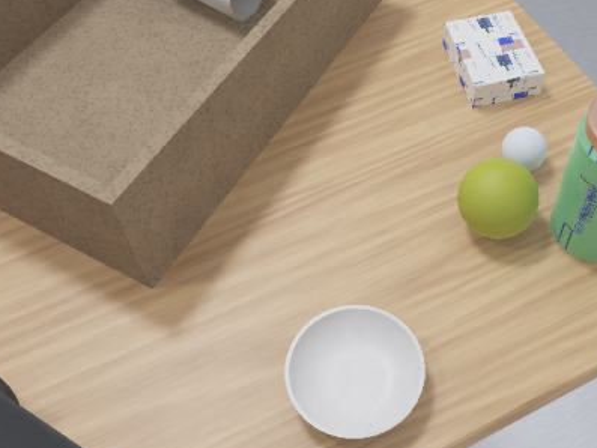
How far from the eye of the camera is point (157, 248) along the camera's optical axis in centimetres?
61.5

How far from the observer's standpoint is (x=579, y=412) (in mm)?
1169

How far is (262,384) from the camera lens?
58.2cm

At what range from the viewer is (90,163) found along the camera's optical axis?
27.99 inches

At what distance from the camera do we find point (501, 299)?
601 mm

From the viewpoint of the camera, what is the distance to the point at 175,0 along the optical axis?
32.64 inches

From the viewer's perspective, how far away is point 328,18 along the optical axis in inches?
28.05

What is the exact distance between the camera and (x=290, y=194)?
67.6cm

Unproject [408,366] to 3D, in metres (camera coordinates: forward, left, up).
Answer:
(0.566, -0.082, -0.105)

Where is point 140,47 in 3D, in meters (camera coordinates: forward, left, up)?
(0.792, 0.161, 0.182)

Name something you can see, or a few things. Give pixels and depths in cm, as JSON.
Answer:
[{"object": "ball", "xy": [525, 148], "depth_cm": 63.8}, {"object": "bowl", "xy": [354, 372], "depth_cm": 57.6}]
